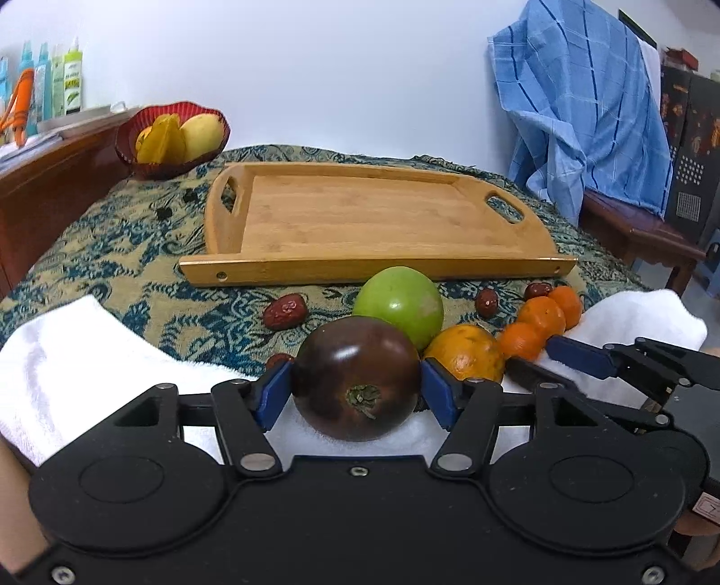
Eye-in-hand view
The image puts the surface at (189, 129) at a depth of forty-six centimetres.
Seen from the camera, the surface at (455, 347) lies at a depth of eighteen centimetres.
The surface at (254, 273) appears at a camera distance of twenty-four centimetres.
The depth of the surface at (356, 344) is thirteen centimetres.
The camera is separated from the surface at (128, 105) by fifty-nine centimetres.
